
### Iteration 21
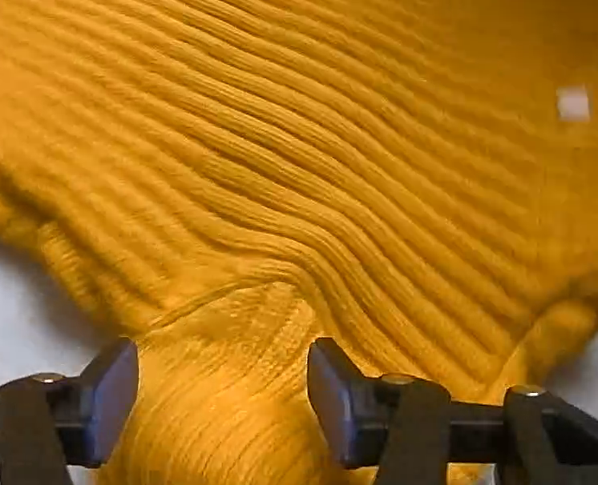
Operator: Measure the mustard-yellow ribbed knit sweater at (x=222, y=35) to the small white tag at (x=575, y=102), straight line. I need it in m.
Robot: 0.137 m
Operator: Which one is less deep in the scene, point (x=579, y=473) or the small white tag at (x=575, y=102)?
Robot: point (x=579, y=473)

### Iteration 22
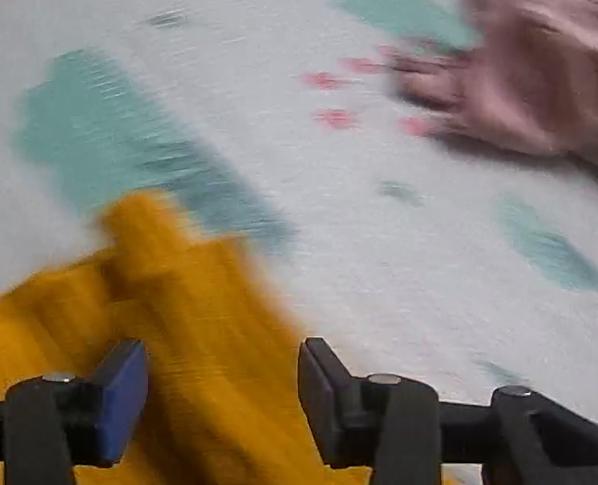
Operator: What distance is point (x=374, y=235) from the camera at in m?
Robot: 0.346 m

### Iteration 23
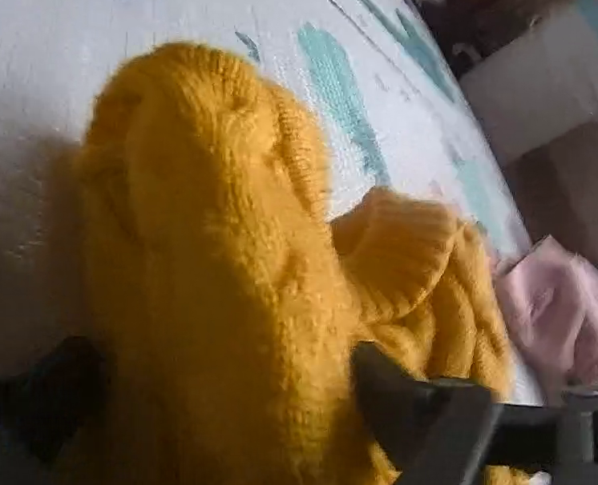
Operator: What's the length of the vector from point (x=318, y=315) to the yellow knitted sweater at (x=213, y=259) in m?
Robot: 0.023 m
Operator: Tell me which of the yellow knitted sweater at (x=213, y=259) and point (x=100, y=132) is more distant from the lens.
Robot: point (x=100, y=132)
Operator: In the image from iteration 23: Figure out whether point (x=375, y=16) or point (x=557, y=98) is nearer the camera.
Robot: point (x=375, y=16)
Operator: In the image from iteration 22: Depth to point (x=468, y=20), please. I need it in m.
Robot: 0.617 m
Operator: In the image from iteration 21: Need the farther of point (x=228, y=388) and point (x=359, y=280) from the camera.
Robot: point (x=359, y=280)
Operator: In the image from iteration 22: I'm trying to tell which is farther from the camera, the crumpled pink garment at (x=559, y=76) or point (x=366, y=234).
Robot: the crumpled pink garment at (x=559, y=76)
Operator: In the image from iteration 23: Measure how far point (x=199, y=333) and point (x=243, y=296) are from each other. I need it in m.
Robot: 0.011 m
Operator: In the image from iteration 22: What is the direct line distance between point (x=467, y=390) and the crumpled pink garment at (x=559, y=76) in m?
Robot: 0.296 m
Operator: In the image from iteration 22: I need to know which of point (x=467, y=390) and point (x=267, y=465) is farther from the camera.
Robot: point (x=467, y=390)
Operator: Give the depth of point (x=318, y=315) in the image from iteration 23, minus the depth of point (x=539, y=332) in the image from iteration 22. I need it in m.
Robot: -0.221 m
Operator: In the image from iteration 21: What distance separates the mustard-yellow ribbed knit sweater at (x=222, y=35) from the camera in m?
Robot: 0.208 m
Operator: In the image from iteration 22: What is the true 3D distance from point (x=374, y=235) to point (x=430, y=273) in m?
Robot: 0.039 m
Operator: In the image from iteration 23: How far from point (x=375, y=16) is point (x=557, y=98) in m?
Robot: 0.783 m
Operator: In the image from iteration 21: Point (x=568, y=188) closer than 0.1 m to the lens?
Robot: no
